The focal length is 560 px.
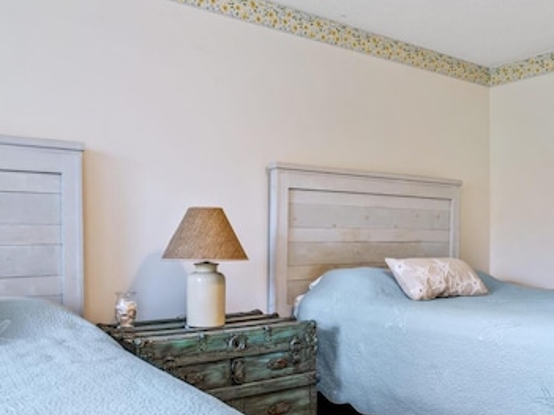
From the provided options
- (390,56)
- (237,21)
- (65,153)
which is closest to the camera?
(65,153)

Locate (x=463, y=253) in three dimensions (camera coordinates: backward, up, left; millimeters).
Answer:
(-3963, -338, -1373)

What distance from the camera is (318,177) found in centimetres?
321

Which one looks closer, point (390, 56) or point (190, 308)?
point (190, 308)

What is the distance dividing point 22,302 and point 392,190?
2.19 metres

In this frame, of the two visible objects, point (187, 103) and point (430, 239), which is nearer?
point (187, 103)

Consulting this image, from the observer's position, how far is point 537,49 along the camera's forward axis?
375 cm

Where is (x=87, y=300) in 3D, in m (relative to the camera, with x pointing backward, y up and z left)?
(-2.63, -0.43, 0.85)

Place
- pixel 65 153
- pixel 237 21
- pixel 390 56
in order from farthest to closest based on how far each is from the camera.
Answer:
pixel 390 56 > pixel 237 21 > pixel 65 153

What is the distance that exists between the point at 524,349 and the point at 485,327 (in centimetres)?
22

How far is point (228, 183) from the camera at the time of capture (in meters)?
3.00

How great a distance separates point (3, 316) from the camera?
2.01 meters

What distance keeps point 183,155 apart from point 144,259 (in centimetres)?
55

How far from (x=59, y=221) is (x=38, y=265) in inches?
7.9

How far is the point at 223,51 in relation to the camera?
302 cm

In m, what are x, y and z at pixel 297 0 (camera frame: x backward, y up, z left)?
(-3.13, 1.15, -0.12)

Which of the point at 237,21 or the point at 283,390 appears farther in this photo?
the point at 237,21

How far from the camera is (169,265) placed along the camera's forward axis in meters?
2.83

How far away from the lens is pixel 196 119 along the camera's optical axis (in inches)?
115

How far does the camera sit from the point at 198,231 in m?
2.49

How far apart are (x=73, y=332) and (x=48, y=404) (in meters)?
0.80

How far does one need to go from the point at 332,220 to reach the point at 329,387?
3.19ft

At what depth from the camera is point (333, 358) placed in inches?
108
